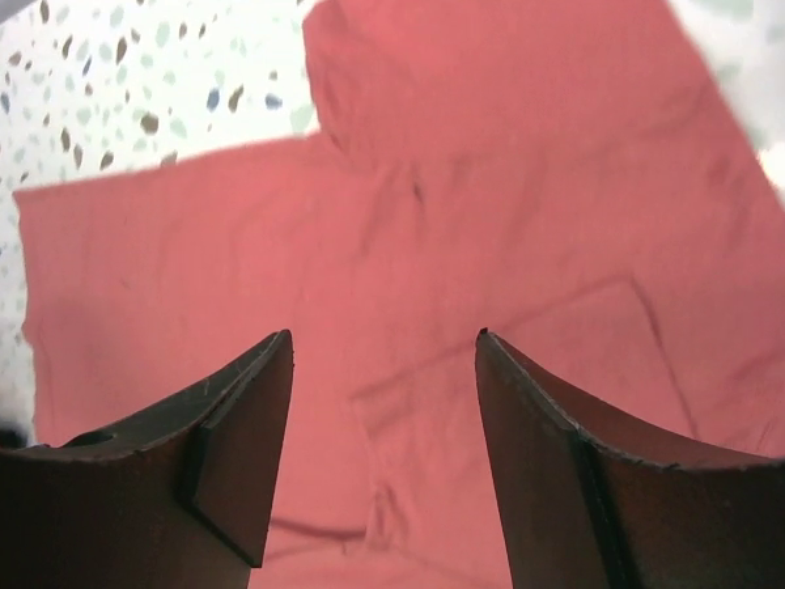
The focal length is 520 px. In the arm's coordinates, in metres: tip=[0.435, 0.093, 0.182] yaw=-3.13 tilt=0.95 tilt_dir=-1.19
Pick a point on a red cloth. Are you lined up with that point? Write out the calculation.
Red cloth: pixel (529, 169)
Where the gripper would land if lowered vertically: (514, 309)
Gap right in the picture: about 0.010 m
Gap up in the picture: about 0.079 m
Picture right, in the arm's axes = (cos(yaw), sin(yaw)) = (cos(-3.13), sin(-3.13)) = (-1.000, -0.012)
Picture up, in the arm's axes = (-sin(yaw), cos(yaw)) = (0.012, -1.000)
Move = gap right * picture right + gap up * picture up = 0.010 * (-1.000, -0.012) + 0.079 * (0.012, -1.000) = (-0.009, -0.079) m
Goal = tip + move = (0.435, 0.093) + (-0.009, -0.079) = (0.426, 0.014) m
Length of the move = sqrt((-0.009)^2 + (-0.079)^2) = 0.080 m
Lined up (within 0.02 m)? 0.080 >= 0.02, so no
